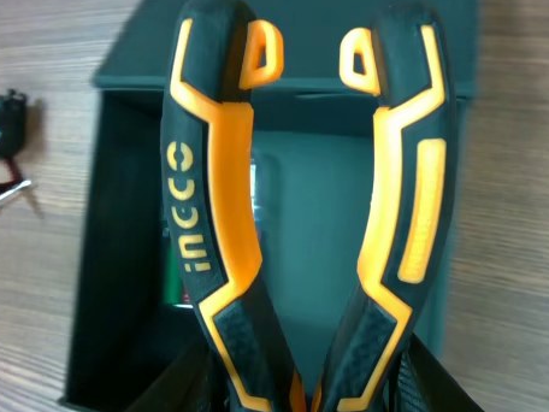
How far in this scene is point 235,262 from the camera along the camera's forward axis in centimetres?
6.9

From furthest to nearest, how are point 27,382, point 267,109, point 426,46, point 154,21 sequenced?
point 27,382
point 154,21
point 267,109
point 426,46

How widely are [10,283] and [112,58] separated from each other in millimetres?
232

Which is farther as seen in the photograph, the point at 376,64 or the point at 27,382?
the point at 27,382

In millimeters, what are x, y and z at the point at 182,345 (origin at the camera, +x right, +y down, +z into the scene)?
(-63, 96, 275)

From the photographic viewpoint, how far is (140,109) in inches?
9.61

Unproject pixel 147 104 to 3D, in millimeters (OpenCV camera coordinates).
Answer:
(-73, -59, 234)

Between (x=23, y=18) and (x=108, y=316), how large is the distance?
0.28 meters

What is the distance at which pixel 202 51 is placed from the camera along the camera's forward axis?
0.211ft

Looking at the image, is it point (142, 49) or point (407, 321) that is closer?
point (407, 321)

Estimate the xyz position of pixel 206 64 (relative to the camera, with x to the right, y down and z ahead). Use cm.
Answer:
(-1.1, -2.3, 6.4)

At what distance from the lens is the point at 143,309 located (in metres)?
0.27

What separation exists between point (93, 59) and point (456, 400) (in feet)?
1.17

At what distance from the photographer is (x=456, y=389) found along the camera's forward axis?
0.06 metres

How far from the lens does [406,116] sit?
61mm

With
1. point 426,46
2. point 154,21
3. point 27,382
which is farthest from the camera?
point 27,382

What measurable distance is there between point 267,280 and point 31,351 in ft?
0.71

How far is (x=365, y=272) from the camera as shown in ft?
0.22

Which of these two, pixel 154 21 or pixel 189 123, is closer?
pixel 189 123

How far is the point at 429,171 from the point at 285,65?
0.15m

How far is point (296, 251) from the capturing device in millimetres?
263

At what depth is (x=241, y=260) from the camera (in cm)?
7.0

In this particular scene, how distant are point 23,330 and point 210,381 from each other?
33.5 centimetres
